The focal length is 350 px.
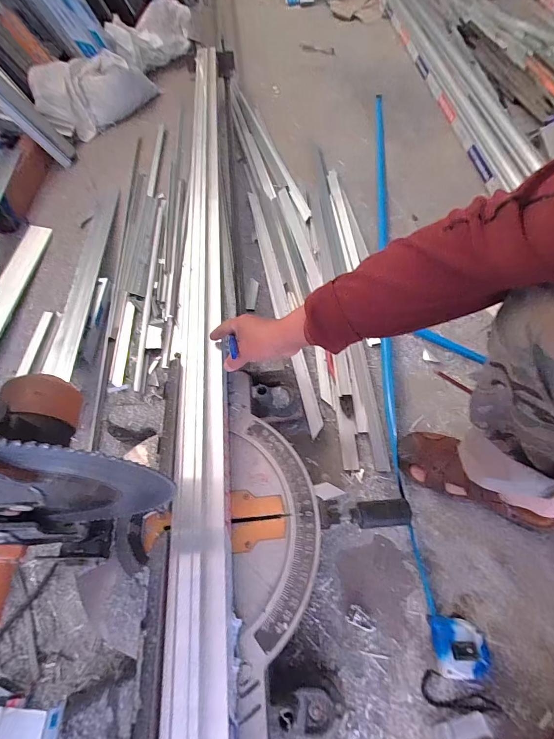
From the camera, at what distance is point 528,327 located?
0.275 meters

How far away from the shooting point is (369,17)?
1751 millimetres

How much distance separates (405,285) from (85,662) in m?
0.674

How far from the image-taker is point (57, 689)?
484 millimetres

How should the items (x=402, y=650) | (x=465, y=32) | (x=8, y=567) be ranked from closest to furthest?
(x=8, y=567)
(x=402, y=650)
(x=465, y=32)

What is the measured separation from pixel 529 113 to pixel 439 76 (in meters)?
0.396

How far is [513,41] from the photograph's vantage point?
54.96 inches

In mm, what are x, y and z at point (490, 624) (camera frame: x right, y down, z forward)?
(316, 377, 508)

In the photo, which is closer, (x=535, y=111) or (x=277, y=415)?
(x=277, y=415)

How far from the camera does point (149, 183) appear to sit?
3.724 ft

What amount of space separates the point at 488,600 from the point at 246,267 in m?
0.829

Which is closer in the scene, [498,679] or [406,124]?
[498,679]

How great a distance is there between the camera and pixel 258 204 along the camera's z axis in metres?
1.029

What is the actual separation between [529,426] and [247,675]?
0.407 metres

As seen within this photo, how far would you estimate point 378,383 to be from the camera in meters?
0.721

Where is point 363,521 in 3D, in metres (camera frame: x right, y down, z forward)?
(0.123, 0.217, 0.493)

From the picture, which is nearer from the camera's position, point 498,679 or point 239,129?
point 498,679

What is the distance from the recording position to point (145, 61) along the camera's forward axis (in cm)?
153.3

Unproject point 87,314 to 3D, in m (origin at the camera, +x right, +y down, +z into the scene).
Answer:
(-0.436, -0.125, 0.798)

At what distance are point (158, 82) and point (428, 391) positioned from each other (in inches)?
68.78

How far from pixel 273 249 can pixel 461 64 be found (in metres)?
1.253

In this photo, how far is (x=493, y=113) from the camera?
1.148 m

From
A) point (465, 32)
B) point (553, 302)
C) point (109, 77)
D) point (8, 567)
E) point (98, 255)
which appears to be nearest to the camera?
point (553, 302)
